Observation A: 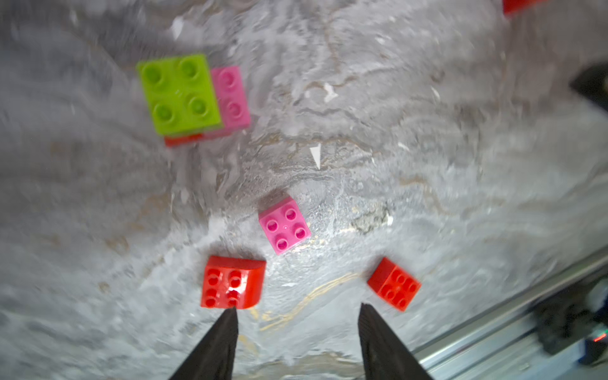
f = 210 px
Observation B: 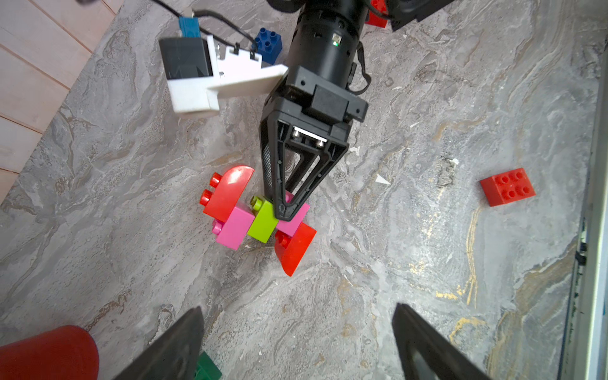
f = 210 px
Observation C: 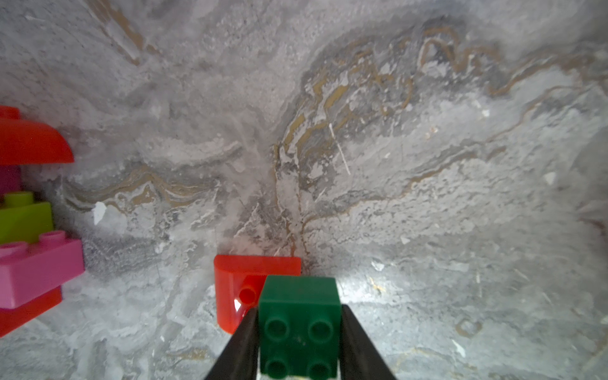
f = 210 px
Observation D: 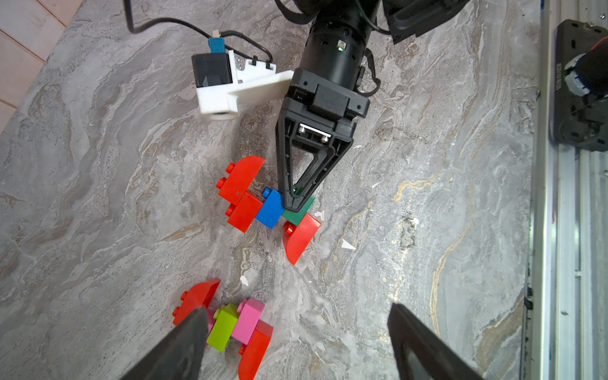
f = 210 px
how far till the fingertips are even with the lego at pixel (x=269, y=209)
about 11.3 centimetres

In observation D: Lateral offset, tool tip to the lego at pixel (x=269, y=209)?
left 2.7 centimetres

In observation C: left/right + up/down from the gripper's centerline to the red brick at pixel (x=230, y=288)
left 3.4 centimetres, up 0.2 centimetres

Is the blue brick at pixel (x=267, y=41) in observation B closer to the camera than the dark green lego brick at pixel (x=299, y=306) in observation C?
no

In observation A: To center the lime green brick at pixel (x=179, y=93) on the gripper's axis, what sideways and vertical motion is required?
left 5.9 centimetres, up 8.2 centimetres

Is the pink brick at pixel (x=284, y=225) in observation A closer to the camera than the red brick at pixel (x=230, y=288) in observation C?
no

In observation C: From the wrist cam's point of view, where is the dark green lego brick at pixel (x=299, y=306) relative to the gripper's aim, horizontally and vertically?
right 0.1 centimetres, up 1.6 centimetres

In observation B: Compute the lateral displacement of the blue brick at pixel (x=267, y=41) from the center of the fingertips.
left 4.2 centimetres

